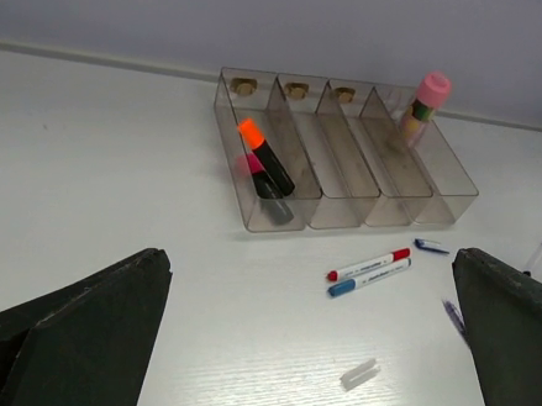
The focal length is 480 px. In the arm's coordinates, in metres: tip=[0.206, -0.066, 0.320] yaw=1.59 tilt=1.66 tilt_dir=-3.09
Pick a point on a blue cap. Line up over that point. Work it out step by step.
Blue cap: pixel (341, 289)
Going straight down, the gripper lands: below the picture
Error right in the picture ≈ 0.125 m
Error up in the picture ≈ 0.218 m
Picture right, in the arm's axes = (cos(yaw), sin(yaw)) = (cos(1.59), sin(1.59)) = (-0.019, 1.000)
Picture up, in the arm's axes = (-sin(yaw), cos(yaw)) = (-1.000, -0.019)
Move = error right × picture right + error up × picture up = 0.125 × (-0.019, 1.000) + 0.218 × (-1.000, -0.019) = (-0.220, 0.121) m
Target = tip + move = (0.206, -0.066) + (-0.220, 0.121) = (-0.014, 0.055) m
Distance to move = √((-0.220)² + 0.121²) = 0.251 m
Lined up before the move (within 0.02 m)? 0.251 ≥ 0.02, so no
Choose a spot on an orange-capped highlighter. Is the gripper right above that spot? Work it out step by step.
Orange-capped highlighter: pixel (250, 132)
Going straight down, the gripper lands: below the picture
Error right in the picture ≈ -0.009 m
Error up in the picture ≈ 0.364 m
Picture right, in the arm's axes = (cos(yaw), sin(yaw)) = (cos(1.59), sin(1.59)) = (-0.019, 1.000)
Picture up, in the arm's axes = (-sin(yaw), cos(yaw)) = (-1.000, -0.019)
Move = error right × picture right + error up × picture up = -0.009 × (-0.019, 1.000) + 0.364 × (-1.000, -0.019) = (-0.364, -0.016) m
Target = tip + move = (0.206, -0.066) + (-0.364, -0.016) = (-0.158, -0.082) m
Distance to move = √((-0.364)² + (-0.016)²) = 0.364 m
Lined up (within 0.02 m)? 0.364 ≥ 0.02, so no
